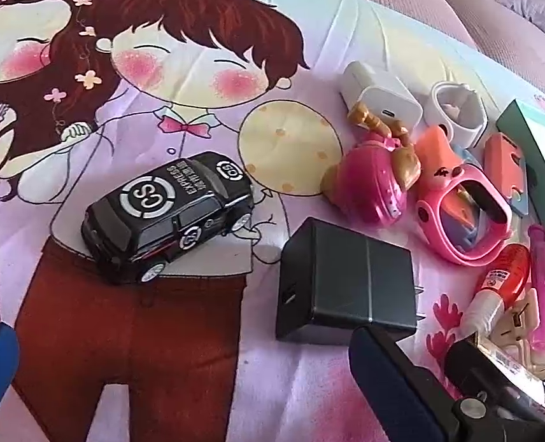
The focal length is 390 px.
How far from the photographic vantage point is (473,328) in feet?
0.57

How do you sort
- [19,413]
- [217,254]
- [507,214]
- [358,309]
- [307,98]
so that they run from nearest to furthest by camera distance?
[19,413] → [358,309] → [217,254] → [507,214] → [307,98]

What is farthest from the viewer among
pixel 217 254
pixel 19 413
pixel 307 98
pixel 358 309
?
pixel 307 98

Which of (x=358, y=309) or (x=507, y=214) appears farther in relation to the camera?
(x=507, y=214)

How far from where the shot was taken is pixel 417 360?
164 mm

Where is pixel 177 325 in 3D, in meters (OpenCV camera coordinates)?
(-0.034, 0.038, 0.136)

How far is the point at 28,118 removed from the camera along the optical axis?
15.7 cm

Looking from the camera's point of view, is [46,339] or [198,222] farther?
[198,222]

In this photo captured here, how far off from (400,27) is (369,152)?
0.26 meters

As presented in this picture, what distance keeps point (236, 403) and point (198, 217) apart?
0.07 metres

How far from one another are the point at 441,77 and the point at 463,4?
1.597 ft

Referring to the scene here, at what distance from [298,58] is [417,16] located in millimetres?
303

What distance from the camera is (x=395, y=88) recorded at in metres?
0.22

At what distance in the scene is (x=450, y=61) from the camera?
347 millimetres

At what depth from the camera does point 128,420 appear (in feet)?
0.37

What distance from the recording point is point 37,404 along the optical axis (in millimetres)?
101

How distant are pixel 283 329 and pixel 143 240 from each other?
62 mm

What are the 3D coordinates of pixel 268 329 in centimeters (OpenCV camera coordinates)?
(-0.1, 4.2, 14.8)

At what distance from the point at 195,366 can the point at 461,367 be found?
0.393ft

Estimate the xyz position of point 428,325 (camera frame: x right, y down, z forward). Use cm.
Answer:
(7.8, 5.0, 17.6)

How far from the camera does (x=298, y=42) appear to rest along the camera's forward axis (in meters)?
0.26

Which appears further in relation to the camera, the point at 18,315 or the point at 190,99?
the point at 190,99

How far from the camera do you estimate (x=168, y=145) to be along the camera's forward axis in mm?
179
